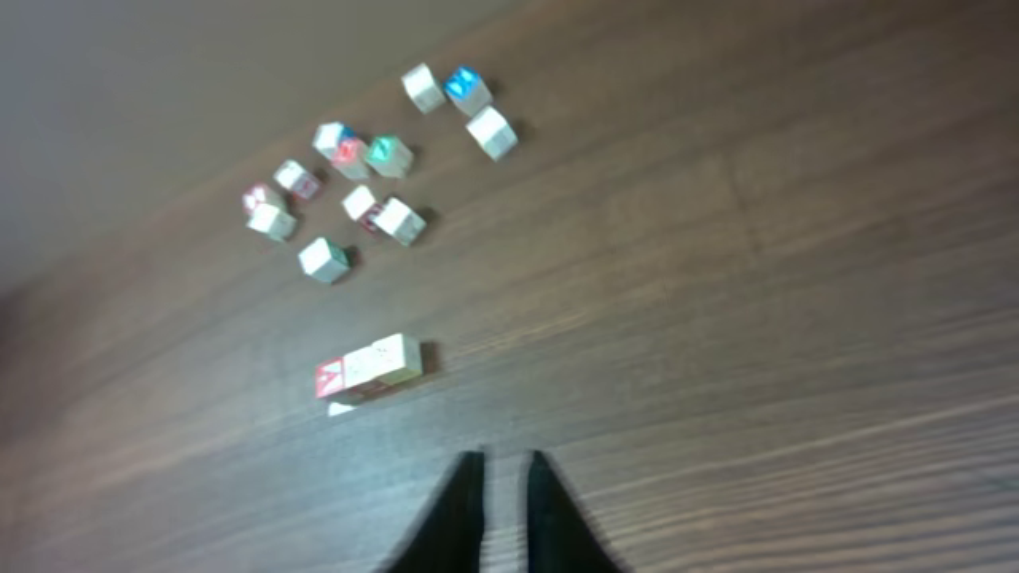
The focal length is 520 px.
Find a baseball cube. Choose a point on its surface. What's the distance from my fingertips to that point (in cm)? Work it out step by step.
Where the fingertips would meet: pixel (503, 474), depth ≈ 9.5 cm
Baseball cube: pixel (324, 257), depth ≈ 50.2 cm
Forward = object depth - fingertip depth = 50.2 - 9.5 = 40.7 cm
Right of the fingertips ≈ -17.5 cm
Down from the fingertips ≈ -6.2 cm
Straight-line distance = √(forward² + right² + down²) = √(40.7² + (-17.5)² + (-6.2)²) = 44.7 cm
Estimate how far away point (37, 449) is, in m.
0.63
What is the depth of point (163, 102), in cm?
59.8
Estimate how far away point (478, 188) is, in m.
0.49
